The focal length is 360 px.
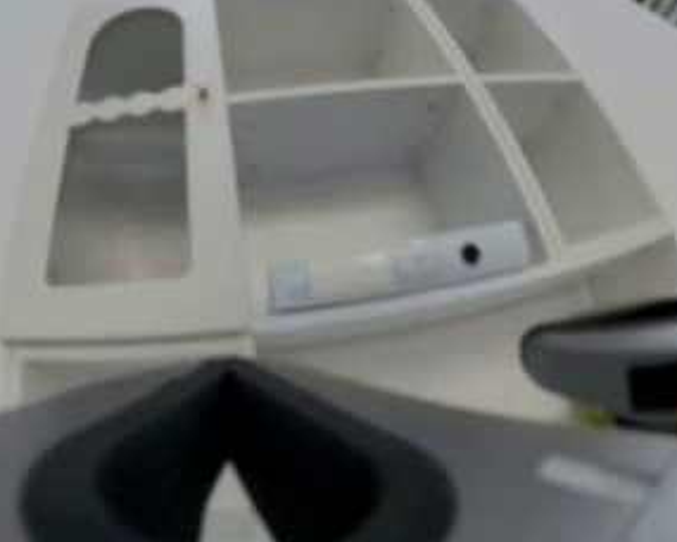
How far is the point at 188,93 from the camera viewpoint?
42.5 cm

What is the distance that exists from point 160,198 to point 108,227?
73 mm

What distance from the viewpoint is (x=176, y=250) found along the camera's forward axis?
1.210 feet

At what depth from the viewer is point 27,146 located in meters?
0.583

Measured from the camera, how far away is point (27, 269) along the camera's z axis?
32.0 cm

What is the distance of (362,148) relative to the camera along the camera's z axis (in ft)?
2.150

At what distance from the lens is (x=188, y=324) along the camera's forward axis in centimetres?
34.6

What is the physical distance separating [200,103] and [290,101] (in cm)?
13.5

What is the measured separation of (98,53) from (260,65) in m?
0.406

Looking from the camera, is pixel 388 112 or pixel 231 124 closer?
pixel 231 124

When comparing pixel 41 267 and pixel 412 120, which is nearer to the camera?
pixel 41 267

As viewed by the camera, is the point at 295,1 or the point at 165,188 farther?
the point at 295,1

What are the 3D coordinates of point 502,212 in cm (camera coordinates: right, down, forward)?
(24.6, -7.8, 54.3)

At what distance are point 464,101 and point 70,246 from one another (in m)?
0.617

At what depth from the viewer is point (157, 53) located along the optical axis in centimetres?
44.5

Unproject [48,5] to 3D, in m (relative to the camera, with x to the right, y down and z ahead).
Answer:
(-0.961, -0.902, 0.733)

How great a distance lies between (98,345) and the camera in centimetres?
33.2

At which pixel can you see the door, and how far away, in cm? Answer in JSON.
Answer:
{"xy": [124, 169], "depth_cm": 38.4}
